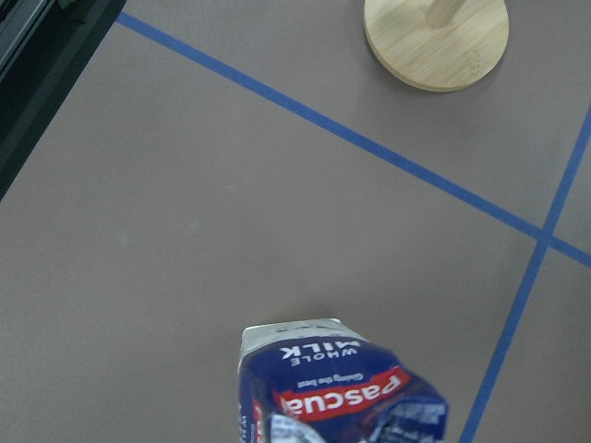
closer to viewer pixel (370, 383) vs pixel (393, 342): pixel (370, 383)
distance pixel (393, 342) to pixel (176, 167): 0.219 m
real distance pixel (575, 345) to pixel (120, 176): 0.390 m
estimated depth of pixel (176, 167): 0.337 m
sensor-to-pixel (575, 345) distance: 0.351 m
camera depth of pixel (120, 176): 0.331 m
